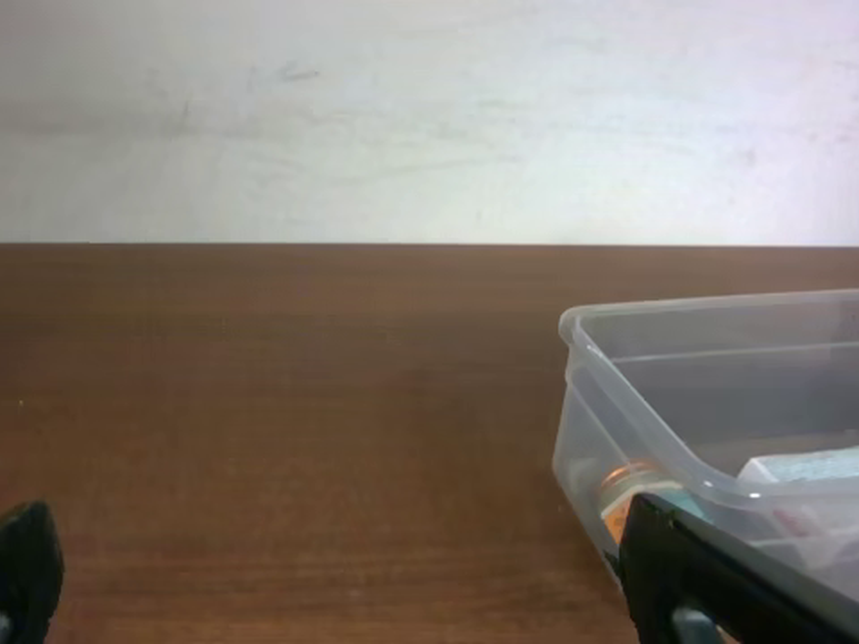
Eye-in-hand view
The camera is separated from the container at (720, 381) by 333 millimeters.
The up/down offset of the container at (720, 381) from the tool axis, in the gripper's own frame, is 105 millimeters down.
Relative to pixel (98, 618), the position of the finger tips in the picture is higher.
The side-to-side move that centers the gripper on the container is 217 millimeters right.
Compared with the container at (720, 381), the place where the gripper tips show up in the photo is lower.
